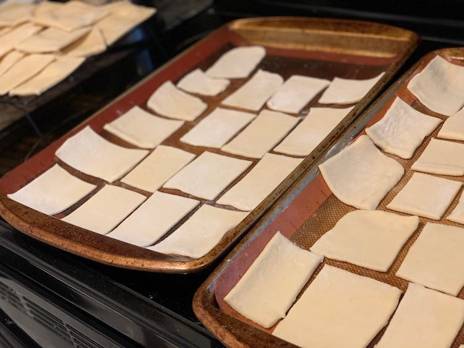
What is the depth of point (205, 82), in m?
0.69
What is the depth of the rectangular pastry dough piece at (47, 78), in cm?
67.0
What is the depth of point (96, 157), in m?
0.59
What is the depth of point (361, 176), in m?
0.46
